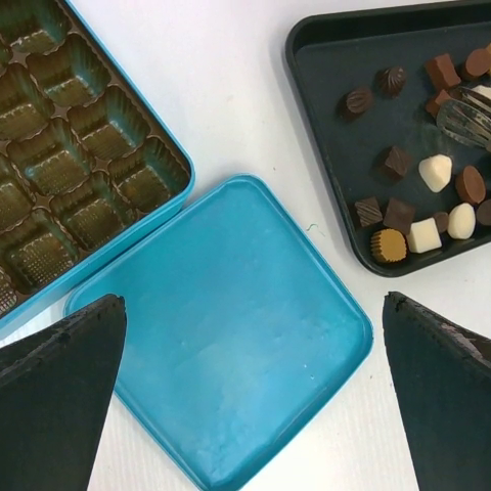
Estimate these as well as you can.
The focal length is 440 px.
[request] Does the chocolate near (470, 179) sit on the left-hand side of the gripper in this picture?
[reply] no
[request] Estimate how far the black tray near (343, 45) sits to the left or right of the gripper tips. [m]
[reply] right by 0.085m
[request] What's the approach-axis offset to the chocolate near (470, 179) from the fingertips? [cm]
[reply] roughly 23.6cm
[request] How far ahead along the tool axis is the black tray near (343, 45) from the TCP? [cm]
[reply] roughly 33.5cm
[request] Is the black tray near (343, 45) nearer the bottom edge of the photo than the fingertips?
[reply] no
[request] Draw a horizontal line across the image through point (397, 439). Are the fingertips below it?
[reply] no
